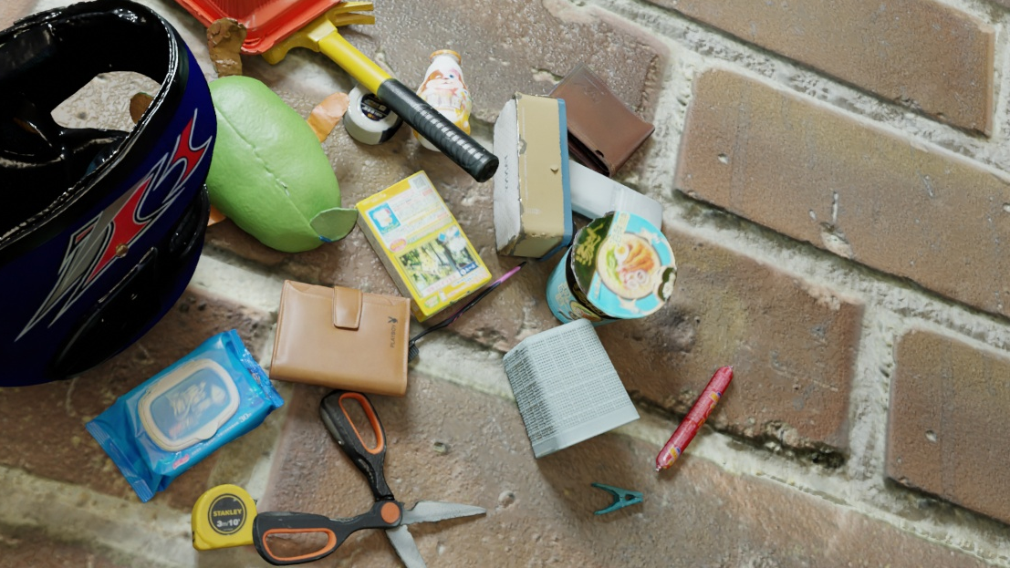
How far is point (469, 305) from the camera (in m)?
0.871
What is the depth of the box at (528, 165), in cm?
90.3
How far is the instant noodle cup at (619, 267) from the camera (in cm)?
86.6
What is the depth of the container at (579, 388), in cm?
83.8
